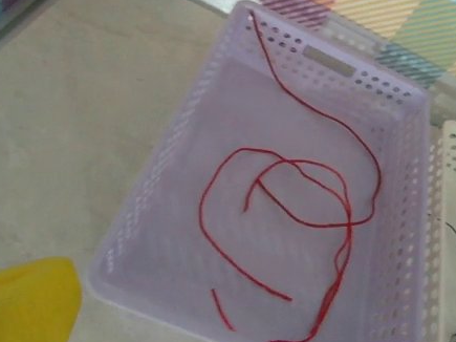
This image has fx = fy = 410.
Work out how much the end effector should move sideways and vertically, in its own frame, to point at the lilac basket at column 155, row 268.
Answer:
left: 10.9 cm; down: 19.7 cm
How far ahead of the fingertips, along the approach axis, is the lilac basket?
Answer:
approx. 19.7 cm
